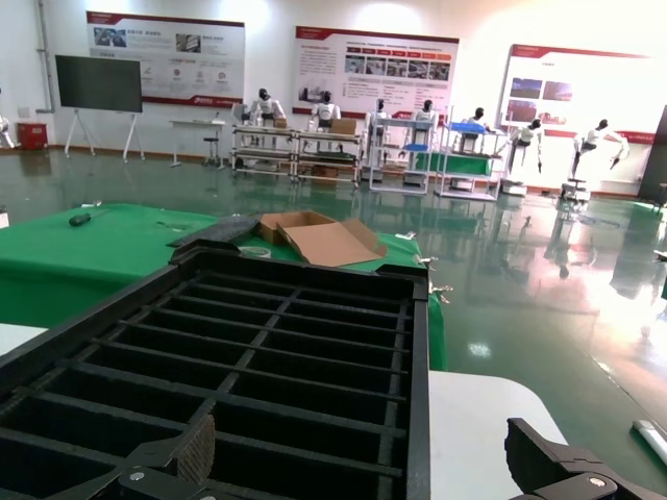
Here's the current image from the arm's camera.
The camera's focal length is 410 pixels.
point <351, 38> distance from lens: 6.77 metres.
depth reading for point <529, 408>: 0.53 metres.
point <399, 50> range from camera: 6.72 metres.
